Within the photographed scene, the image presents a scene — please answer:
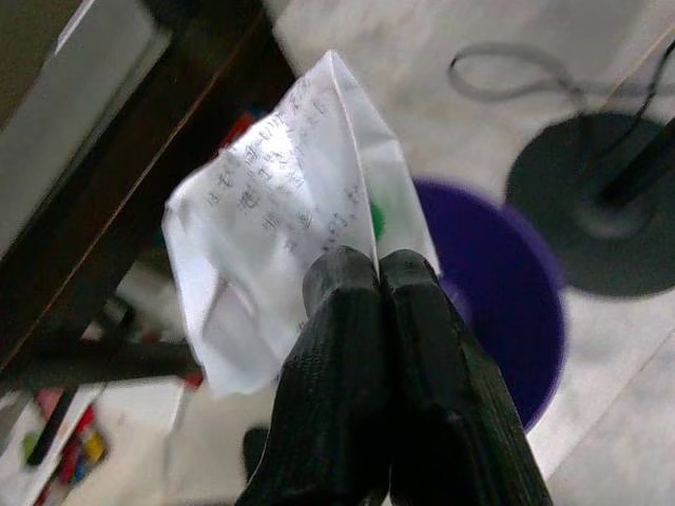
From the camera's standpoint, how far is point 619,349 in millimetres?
625

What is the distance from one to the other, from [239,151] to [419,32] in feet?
2.642

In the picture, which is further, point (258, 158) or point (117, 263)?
point (117, 263)

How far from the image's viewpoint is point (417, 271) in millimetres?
88

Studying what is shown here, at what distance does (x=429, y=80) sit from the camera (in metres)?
0.785

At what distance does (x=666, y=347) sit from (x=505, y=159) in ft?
1.192

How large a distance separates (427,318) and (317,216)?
66 mm

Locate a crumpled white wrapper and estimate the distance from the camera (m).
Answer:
[285,212], 0.130 m

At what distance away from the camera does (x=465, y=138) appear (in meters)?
0.742

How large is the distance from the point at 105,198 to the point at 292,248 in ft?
0.861

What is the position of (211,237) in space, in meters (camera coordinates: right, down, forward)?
(-0.039, -0.004, 0.135)

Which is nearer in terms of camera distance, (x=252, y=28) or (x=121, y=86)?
(x=121, y=86)

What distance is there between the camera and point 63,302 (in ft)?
1.119

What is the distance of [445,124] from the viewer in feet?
2.484

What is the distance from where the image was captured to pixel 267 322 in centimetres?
13.6

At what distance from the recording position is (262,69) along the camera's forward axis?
0.383 metres

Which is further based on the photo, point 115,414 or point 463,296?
point 115,414

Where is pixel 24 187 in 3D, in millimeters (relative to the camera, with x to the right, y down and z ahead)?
(-192, -39, 265)
